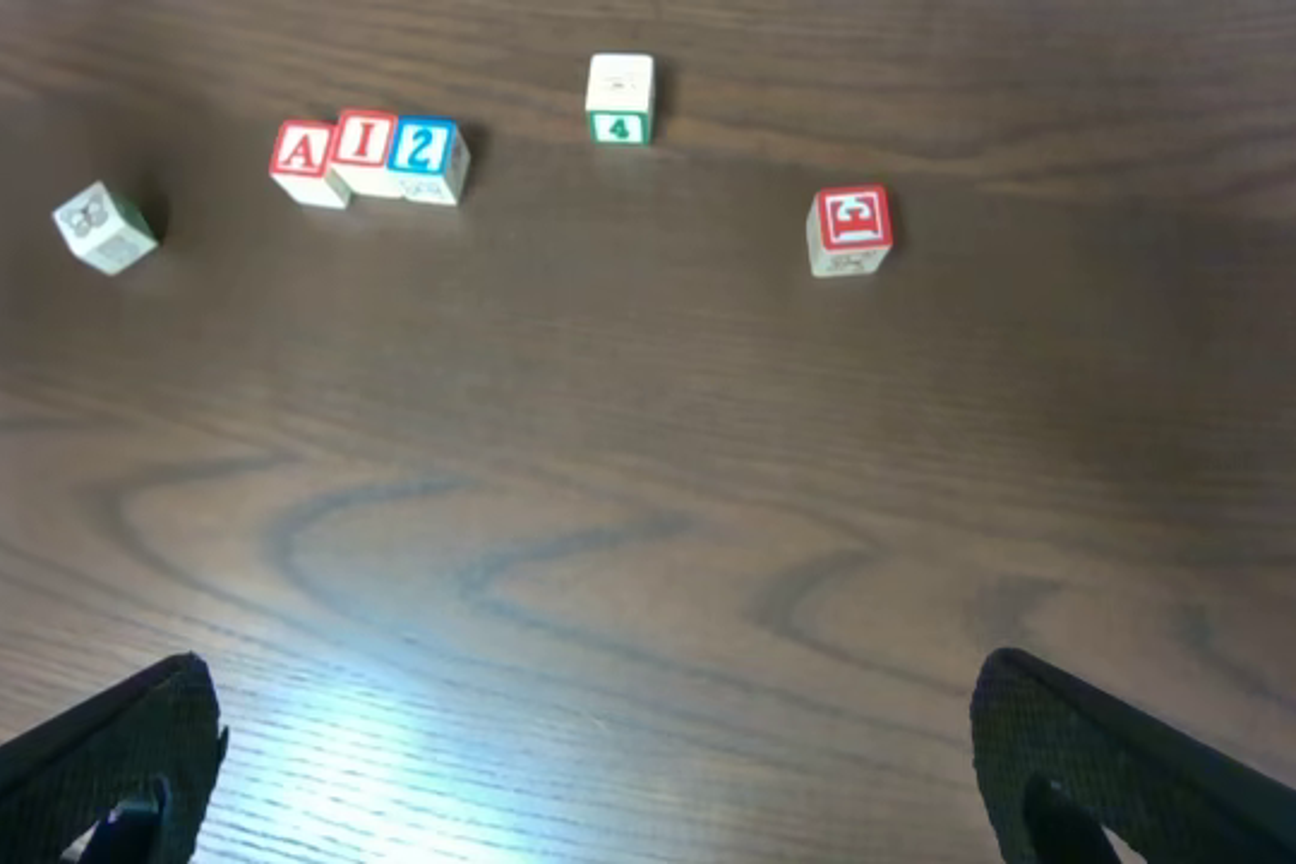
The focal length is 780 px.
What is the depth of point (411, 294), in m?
0.394
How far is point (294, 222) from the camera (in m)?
0.410
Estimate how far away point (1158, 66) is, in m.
0.372
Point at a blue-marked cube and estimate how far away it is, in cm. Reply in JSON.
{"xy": [428, 164], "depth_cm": 37.3}
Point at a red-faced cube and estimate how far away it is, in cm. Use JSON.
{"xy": [298, 159], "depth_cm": 38.3}
